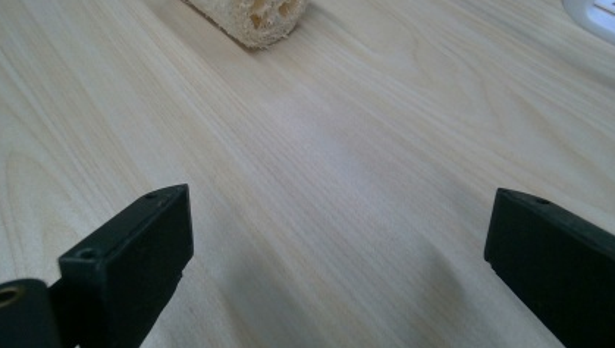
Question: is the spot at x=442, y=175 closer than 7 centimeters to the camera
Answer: No

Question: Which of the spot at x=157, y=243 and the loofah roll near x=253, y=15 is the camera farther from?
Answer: The loofah roll near x=253, y=15 lies farther out.

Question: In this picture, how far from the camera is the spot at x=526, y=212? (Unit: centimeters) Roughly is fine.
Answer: About 7 centimeters from the camera.

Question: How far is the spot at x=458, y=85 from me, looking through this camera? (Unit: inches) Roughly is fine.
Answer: It's 6 inches away.

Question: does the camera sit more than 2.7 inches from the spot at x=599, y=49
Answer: Yes

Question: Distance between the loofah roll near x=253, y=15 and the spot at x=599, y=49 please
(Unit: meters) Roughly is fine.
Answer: About 0.17 meters.

